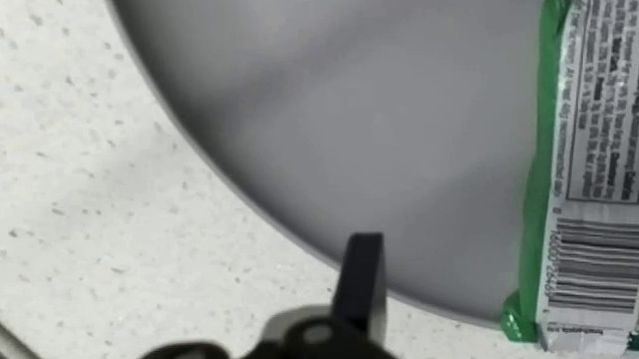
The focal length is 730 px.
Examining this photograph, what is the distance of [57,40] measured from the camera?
23.6 centimetres

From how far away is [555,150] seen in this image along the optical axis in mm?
183

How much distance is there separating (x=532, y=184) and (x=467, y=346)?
0.082 metres

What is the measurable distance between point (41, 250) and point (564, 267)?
7.29 inches

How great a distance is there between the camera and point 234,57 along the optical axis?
21.6 centimetres

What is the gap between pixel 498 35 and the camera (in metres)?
0.198

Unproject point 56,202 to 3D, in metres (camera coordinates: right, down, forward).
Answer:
(-0.088, 0.008, 0.268)

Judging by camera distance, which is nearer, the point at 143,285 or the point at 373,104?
the point at 373,104

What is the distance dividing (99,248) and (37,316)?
0.150ft

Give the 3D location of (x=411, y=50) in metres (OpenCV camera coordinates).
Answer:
(0.026, -0.037, 0.206)

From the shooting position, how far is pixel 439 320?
0.835 feet

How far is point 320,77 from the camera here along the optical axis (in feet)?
0.706

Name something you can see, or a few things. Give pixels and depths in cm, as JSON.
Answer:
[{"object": "plate", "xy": [319, 25], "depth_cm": 20.9}]

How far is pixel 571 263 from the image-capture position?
0.197m

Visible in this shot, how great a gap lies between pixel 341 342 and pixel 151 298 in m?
0.182

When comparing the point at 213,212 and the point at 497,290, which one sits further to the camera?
the point at 213,212

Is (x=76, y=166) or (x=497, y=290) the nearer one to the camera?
(x=497, y=290)

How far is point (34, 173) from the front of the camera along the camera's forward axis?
263mm
